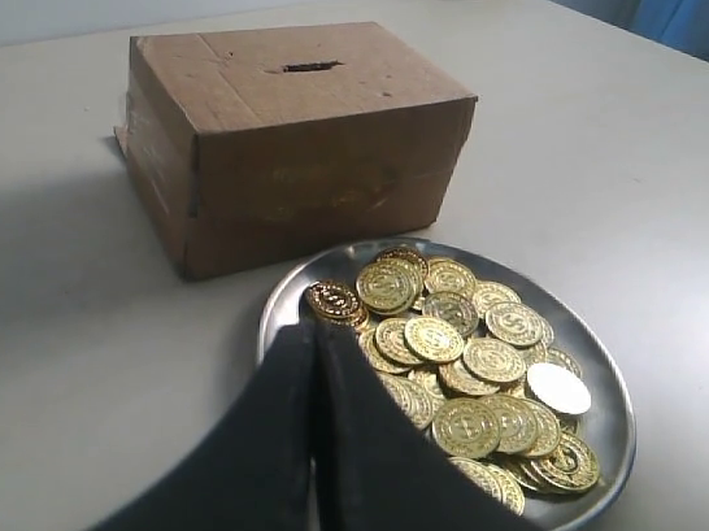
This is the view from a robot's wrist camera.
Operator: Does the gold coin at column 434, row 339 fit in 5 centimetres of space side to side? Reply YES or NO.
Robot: YES.
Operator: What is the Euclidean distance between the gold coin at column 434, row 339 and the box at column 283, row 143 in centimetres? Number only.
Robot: 14.3
